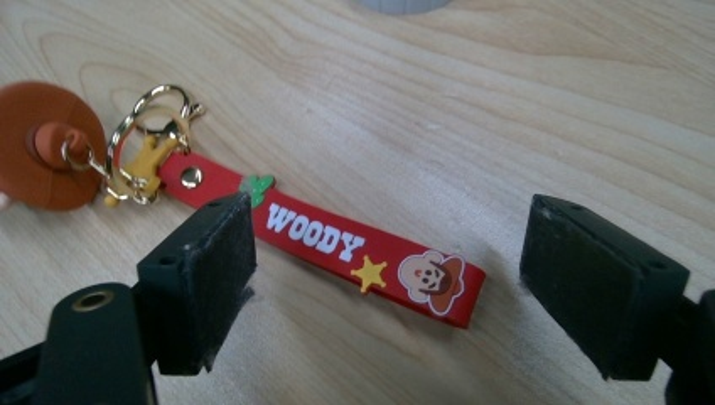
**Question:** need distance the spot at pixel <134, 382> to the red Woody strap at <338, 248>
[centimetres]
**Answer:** Close to 6.5 centimeters.

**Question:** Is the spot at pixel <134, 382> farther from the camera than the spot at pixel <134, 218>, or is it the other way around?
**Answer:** The spot at pixel <134, 218>, it's more distant.

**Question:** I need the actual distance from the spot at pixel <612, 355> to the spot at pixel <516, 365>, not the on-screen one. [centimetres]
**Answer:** I'd say 3.9 centimeters.

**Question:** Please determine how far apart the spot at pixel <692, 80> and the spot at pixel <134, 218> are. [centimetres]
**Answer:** It's about 20.1 centimeters.

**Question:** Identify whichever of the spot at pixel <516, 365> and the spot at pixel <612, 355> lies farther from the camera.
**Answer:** The spot at pixel <516, 365>, by depth.

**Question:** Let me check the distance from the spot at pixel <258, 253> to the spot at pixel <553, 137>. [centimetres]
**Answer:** About 10.6 centimeters apart.

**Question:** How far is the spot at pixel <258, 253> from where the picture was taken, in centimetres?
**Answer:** Roughly 11.7 centimeters.

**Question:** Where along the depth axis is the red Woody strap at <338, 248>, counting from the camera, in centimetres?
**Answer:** 10.6 centimeters.

